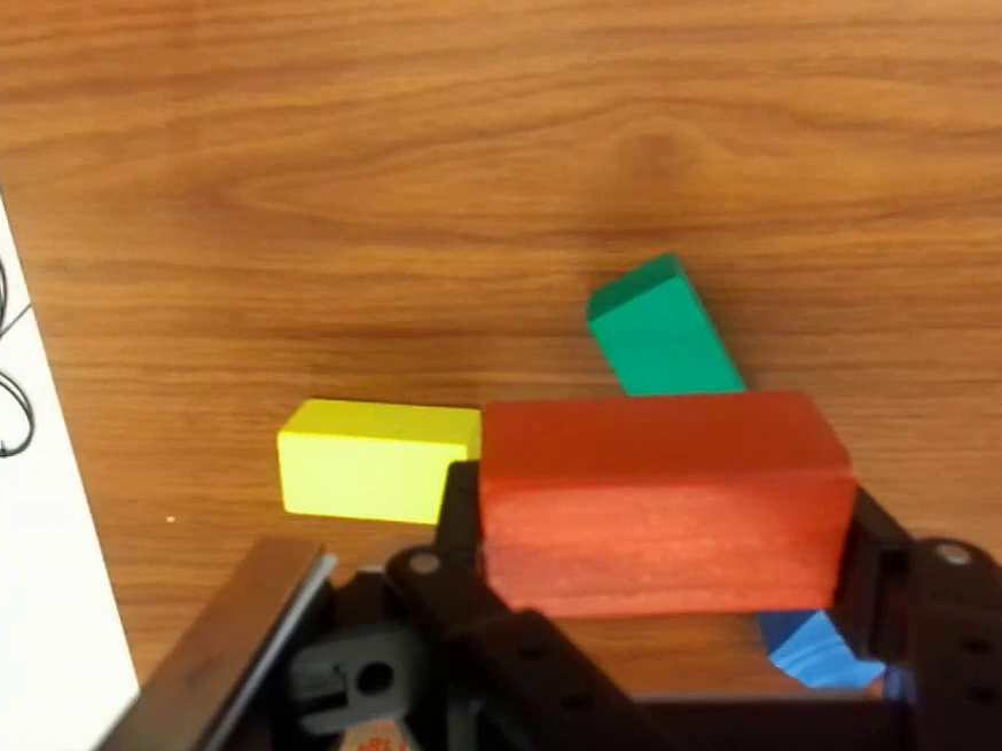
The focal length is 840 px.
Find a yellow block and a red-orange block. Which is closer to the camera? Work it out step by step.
Yellow block: pixel (369, 451), depth ≈ 25.6 cm
Red-orange block: pixel (665, 500), depth ≈ 13.6 cm
Comparison: 13.6 < 25.6
Answer: red-orange block
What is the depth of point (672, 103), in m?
0.235
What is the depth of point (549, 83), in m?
0.237
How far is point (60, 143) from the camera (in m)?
0.266
